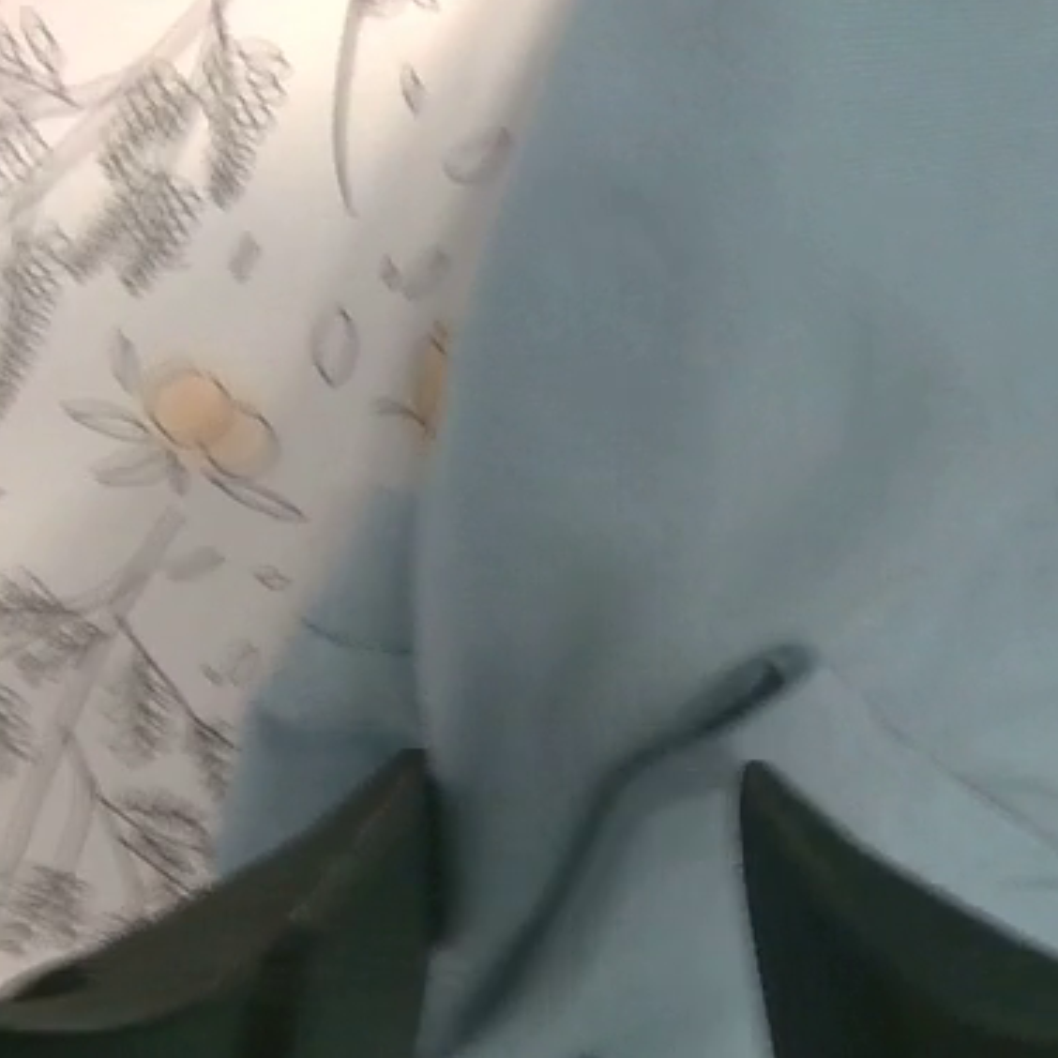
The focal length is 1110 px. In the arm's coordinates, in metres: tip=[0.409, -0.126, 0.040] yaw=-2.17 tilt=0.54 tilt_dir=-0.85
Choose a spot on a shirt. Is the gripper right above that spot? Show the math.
Shirt: pixel (986, 384)
Spot straight below the gripper: (583, 776)
Offset right in the picture ~ 0.056 m
Offset up in the picture ~ 0.051 m
Picture right, in the arm's axes = (cos(yaw), sin(yaw)) = (cos(-2.17), sin(-2.17)) = (-0.564, -0.826)
Picture up, in the arm's axes = (-sin(yaw), cos(yaw)) = (0.826, -0.564)
Move = offset right * picture right + offset up * picture up = 0.056 * (-0.564, -0.826) + 0.051 * (0.826, -0.564) = (0.011, -0.075) m
New position = tip + move = (0.409, -0.126) + (0.011, -0.075) = (0.420, -0.201) m
Distance to move = sqrt(0.011**2 + (-0.075)**2) = 0.076 m
Lined up (within 0.02 m)? 0.076 >= 0.02, so no
